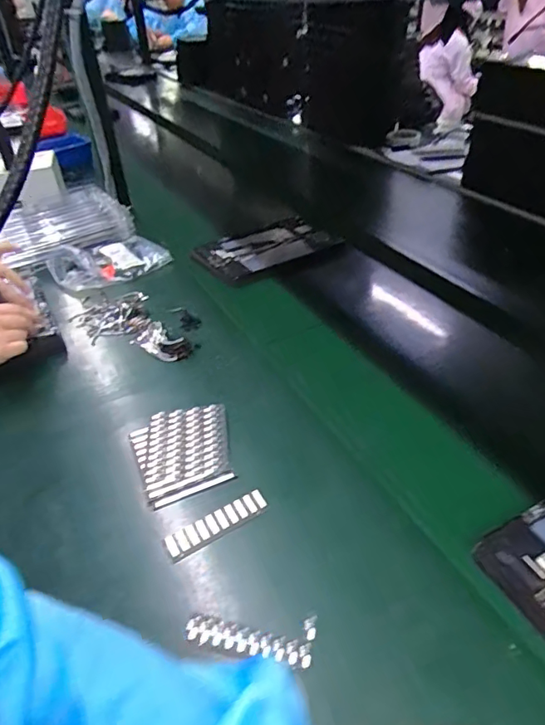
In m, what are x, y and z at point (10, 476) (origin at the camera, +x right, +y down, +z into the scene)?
(-0.287, 0.125, 0.549)

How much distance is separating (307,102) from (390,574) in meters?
1.763

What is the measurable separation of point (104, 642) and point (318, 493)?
22.9 cm

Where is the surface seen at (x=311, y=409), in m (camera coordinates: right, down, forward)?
(0.044, 0.054, 0.575)

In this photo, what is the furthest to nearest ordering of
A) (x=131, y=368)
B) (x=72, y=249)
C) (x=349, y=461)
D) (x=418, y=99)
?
(x=418, y=99) > (x=72, y=249) > (x=131, y=368) > (x=349, y=461)

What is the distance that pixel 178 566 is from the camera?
0.444 m

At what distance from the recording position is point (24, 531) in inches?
19.13

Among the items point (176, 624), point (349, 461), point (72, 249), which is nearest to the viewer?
point (176, 624)

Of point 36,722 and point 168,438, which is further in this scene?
point 168,438

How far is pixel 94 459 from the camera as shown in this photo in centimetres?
55.0

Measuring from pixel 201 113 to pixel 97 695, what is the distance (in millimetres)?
1765

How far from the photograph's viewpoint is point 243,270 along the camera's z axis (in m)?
0.853

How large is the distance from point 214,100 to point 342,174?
77.1 cm

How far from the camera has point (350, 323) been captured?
0.827 meters

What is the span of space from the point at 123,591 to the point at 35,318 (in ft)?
1.333

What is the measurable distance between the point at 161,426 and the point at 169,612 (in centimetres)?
21.2

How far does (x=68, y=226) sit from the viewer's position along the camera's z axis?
0.957 m

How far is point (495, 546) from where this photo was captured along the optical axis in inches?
16.36

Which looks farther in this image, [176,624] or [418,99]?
[418,99]

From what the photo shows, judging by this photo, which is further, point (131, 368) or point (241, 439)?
point (131, 368)

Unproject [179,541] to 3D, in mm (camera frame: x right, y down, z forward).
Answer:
(-86, 165, 461)

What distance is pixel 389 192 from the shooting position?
1.220m

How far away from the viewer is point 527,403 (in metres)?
0.770
